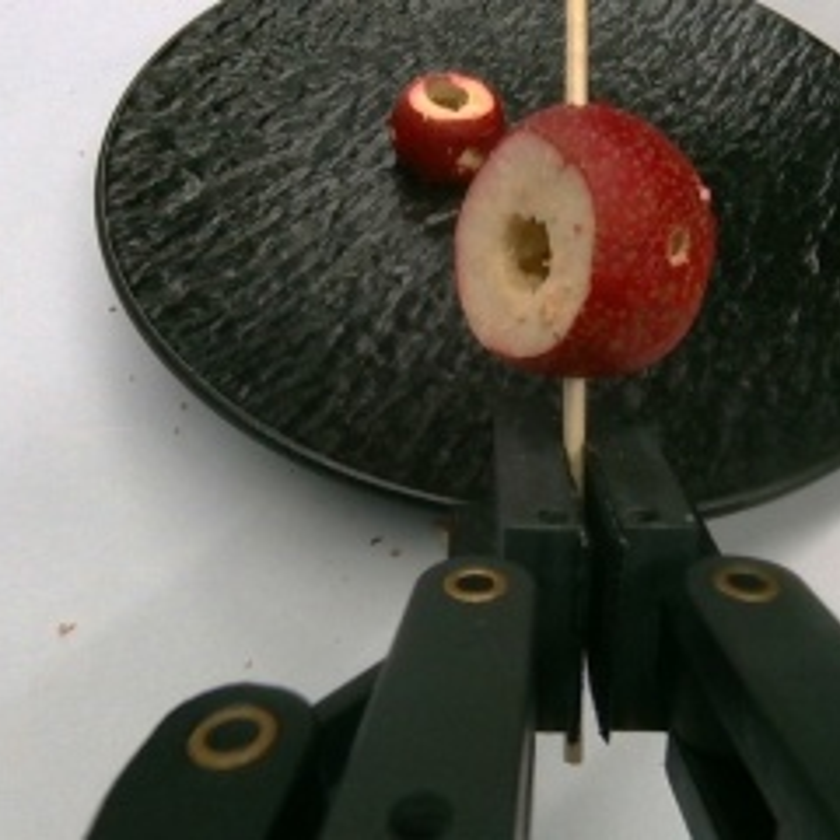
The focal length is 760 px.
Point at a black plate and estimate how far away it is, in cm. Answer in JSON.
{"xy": [274, 239], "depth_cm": 17.5}
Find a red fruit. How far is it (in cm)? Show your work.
Position in the image: (582, 222)
Opposite edges: (586, 106), (586, 376)
Size in pixels = 376 - 106 = 270 px
Actual size ≈ 2.7 cm
Distance = focal length × actual size / size in pixels = 760 × 2.7 / 270 = 7.6 cm
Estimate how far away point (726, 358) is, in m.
0.17
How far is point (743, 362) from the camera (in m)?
0.17
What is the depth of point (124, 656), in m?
0.13
